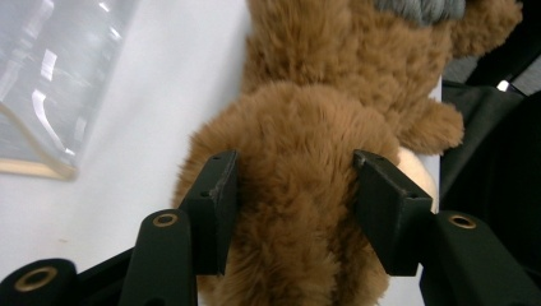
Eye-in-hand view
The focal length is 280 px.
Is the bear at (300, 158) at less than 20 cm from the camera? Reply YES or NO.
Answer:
YES.
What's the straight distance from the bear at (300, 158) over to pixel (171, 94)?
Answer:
Approximately 19.3 cm.
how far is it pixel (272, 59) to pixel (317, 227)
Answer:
Approximately 10.1 cm.
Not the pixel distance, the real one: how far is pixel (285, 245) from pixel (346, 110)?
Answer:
Approximately 5.4 cm.
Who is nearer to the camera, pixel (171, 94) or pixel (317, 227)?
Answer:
Pixel (317, 227).
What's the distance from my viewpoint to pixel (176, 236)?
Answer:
Approximately 6.0 cm.
